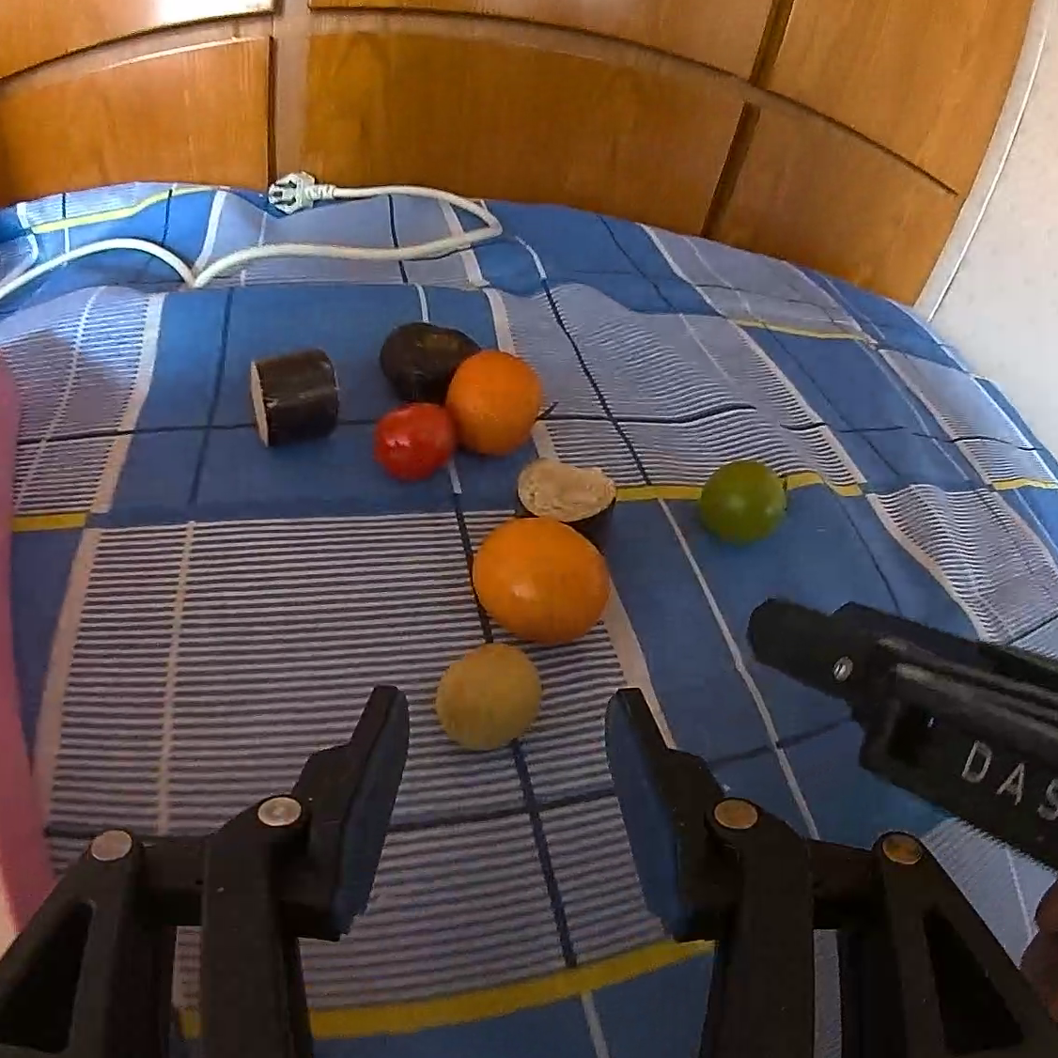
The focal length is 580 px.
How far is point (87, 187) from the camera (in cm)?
28.2
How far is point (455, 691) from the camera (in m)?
0.14
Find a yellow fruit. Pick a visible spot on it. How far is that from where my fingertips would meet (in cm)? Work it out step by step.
Where the fingertips would meet: pixel (502, 700), depth ≈ 13.1 cm
Yellow fruit: pixel (489, 694), depth ≈ 13.4 cm
Forward = object depth - fingertip depth = 13.4 - 13.1 = 0.3 cm
Right of the fingertips ≈ -0.3 cm
Down from the fingertips ≈ 0.0 cm
Total distance = sqrt(forward^2 + right^2 + down^2) = sqrt(0.3^2 + (-0.3)^2 + 0.0^2) = 0.4 cm
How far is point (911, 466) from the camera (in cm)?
27.4
